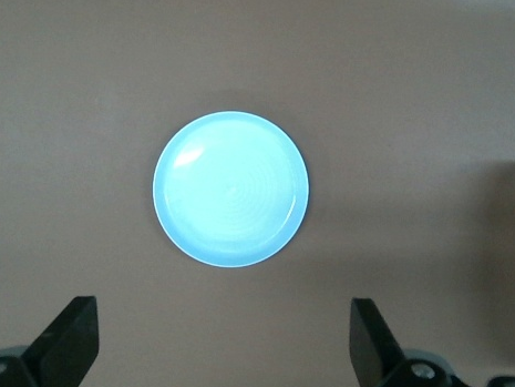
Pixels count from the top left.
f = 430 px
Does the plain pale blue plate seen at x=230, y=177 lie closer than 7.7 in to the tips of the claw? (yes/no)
No
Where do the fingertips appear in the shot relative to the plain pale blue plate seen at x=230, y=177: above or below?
Below
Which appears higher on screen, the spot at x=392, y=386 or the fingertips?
The fingertips
